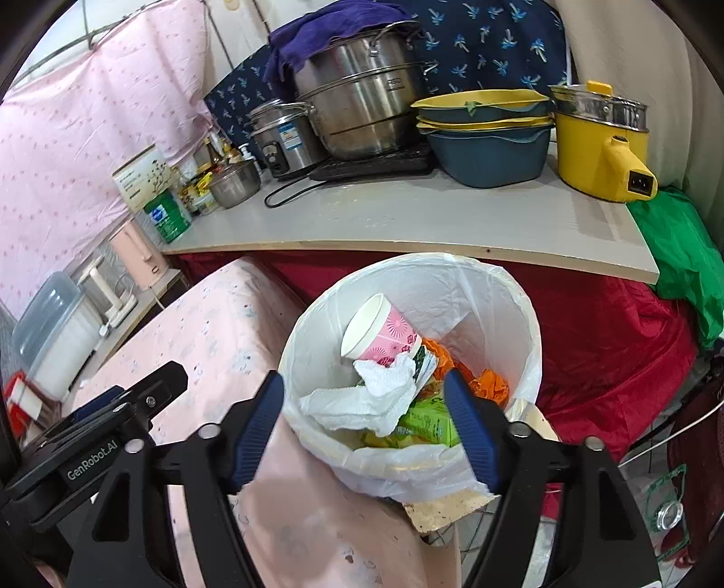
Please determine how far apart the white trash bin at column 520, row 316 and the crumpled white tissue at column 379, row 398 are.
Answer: 15.5 centimetres.
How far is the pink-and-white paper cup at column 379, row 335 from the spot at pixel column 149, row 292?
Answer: 85.2 centimetres.
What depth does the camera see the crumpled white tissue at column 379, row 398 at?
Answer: 26.3 centimetres.
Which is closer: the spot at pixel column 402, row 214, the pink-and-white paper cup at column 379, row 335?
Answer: The pink-and-white paper cup at column 379, row 335.
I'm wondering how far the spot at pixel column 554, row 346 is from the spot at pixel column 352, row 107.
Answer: 59.8 centimetres.
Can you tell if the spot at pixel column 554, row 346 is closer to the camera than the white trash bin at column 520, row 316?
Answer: No.
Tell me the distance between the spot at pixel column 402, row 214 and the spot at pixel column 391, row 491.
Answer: 34.5 centimetres.
